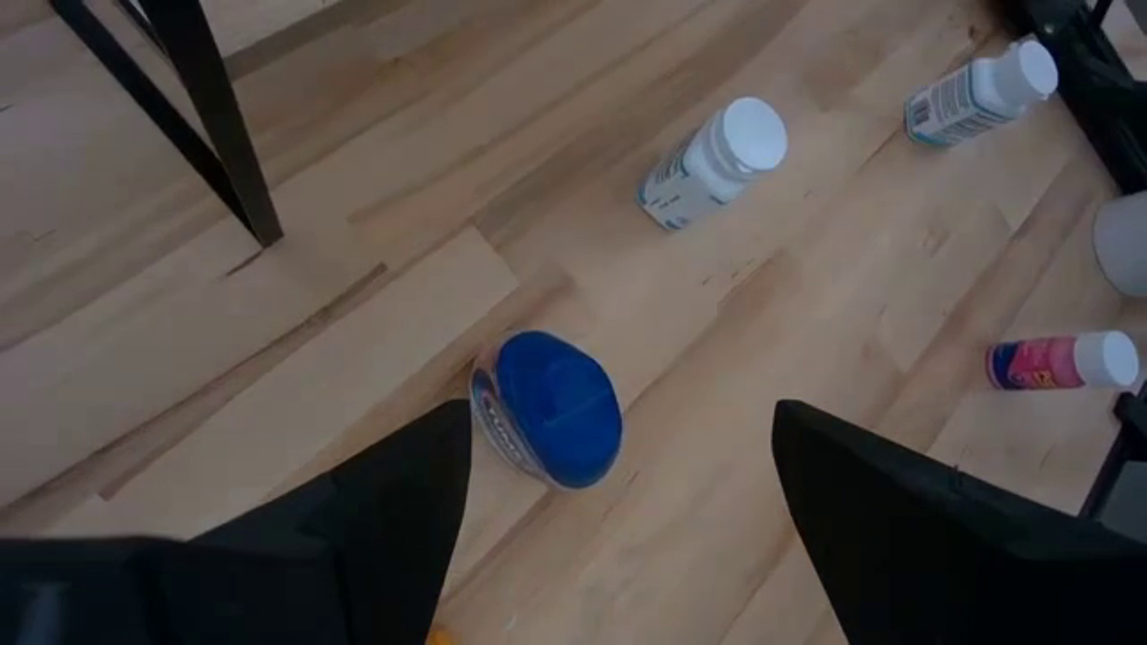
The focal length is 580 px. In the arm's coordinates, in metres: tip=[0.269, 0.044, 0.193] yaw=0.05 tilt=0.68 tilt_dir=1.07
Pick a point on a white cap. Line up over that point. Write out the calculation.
White cap: pixel (1104, 352)
Going straight down, the gripper lands at: (445, 446)
Error right in the picture ≈ 0.417 m
Error up in the picture ≈ 0.060 m
Picture right, in the arm's axes = (cos(yaw), sin(yaw)) = (cos(0.05), sin(0.05)) = (0.999, 0.050)
Picture up, in the arm's axes = (-sin(yaw), cos(yaw)) = (-0.050, 0.999)
Move = error right × picture right + error up × picture up = 0.417 × (0.999, 0.050) + 0.060 × (-0.050, 0.999) = (0.414, 0.081) m
Target = tip + move = (0.269, 0.044) + (0.414, 0.081) = (0.683, 0.125) m
Length of the move = √(0.414² + 0.081²) = 0.422 m
Lined up already (within 0.02 m)? 0.422 ≥ 0.02, so no
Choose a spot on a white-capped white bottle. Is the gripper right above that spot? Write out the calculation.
White-capped white bottle: pixel (739, 146)
Going straight down, the gripper lands at: (445, 446)
Error right in the picture ≈ 0.120 m
Error up in the picture ≈ 0.143 m
Picture right, in the arm's axes = (cos(yaw), sin(yaw)) = (cos(0.05), sin(0.05)) = (0.999, 0.050)
Picture up, in the arm's axes = (-sin(yaw), cos(yaw)) = (-0.050, 0.999)
Move = error right × picture right + error up × picture up = 0.120 × (0.999, 0.050) + 0.143 × (-0.050, 0.999) = (0.113, 0.149) m
Target = tip + move = (0.269, 0.044) + (0.113, 0.149) = (0.382, 0.193) m
Length of the move = √(0.113² + 0.149²) = 0.187 m
Lined up (within 0.02 m)? 0.187 ≥ 0.02, so no
